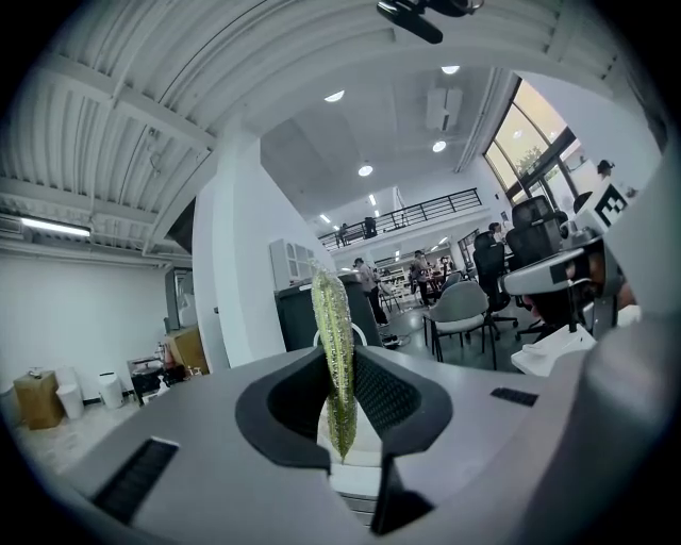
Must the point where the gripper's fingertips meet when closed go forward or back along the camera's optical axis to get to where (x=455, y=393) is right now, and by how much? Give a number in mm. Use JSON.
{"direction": "back", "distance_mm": 64}

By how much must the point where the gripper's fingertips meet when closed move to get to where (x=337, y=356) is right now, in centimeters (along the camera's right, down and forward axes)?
(-0.9, -0.2, -2.1)

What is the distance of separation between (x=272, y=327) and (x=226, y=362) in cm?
98.7

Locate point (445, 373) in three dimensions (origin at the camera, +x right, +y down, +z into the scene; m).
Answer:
(0.050, 0.049, 0.061)

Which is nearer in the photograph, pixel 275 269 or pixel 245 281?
pixel 245 281

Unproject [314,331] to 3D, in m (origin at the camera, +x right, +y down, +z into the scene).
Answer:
(-0.145, 0.343, 0.860)

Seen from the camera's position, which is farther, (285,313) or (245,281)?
(285,313)

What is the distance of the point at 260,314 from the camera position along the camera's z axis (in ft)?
2.424

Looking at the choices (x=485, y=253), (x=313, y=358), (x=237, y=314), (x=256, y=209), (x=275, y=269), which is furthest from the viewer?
(x=275, y=269)

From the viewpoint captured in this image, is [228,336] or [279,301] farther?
[279,301]

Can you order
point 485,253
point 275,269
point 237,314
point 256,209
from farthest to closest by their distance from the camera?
point 275,269
point 485,253
point 256,209
point 237,314

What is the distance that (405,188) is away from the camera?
5798mm

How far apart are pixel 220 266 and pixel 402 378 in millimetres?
910

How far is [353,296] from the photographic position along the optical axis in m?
0.877

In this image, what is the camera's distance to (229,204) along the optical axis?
72.9 centimetres

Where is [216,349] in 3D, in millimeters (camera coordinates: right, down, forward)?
(-1137, 731, 1177)

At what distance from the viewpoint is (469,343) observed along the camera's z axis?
146.8cm

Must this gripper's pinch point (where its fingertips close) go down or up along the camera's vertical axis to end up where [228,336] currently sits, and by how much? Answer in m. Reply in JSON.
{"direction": "down", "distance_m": 0.276}

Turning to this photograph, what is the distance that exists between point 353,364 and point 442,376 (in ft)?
0.173

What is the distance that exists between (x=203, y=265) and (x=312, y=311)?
49.18 inches

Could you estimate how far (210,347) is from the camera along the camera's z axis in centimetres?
114.4

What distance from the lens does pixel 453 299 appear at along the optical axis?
0.980 m

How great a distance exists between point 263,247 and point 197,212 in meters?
1.266

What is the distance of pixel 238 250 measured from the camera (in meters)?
0.709

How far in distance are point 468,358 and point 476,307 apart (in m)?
0.781

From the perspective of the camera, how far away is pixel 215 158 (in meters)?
1.053

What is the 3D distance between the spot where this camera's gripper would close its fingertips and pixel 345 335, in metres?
0.023
